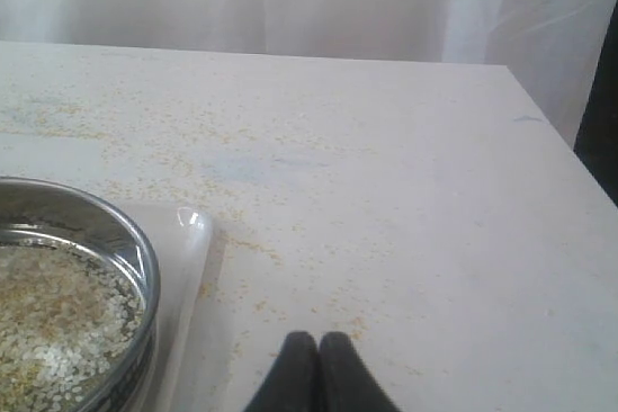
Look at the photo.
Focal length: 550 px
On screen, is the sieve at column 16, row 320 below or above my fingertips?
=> The sieve at column 16, row 320 appears above the fingertips in the image.
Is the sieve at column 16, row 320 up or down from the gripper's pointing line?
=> To aim directly at the sieve at column 16, row 320, the end effector must shift, in its own frame, down.
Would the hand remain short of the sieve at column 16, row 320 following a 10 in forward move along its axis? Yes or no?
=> No
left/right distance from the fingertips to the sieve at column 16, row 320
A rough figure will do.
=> The side-to-side move that centers the gripper on the sieve at column 16, row 320 is 16 cm to the left.
